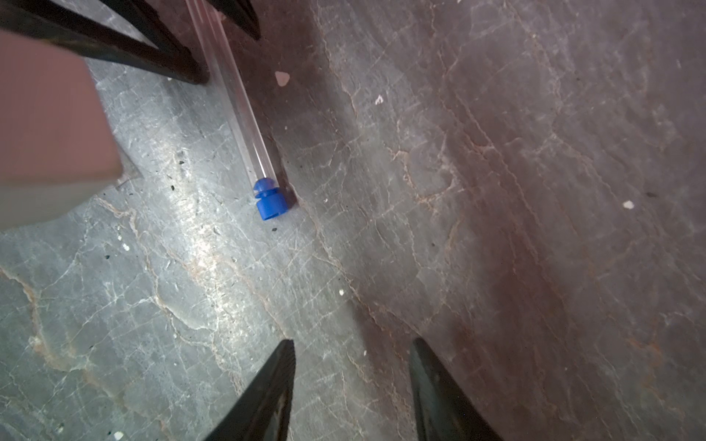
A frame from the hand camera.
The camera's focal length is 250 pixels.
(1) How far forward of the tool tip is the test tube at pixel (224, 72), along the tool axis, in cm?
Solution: 10.3 cm
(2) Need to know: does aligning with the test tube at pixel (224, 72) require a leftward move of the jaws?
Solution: yes
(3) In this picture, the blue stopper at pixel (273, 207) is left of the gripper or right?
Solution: left
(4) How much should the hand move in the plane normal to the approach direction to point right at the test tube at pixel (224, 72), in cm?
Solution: left 7.5 cm, up 9.4 cm
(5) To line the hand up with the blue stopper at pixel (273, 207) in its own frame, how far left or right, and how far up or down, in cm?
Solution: left 4.3 cm, up 3.1 cm
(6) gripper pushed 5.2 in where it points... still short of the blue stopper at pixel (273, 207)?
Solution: no
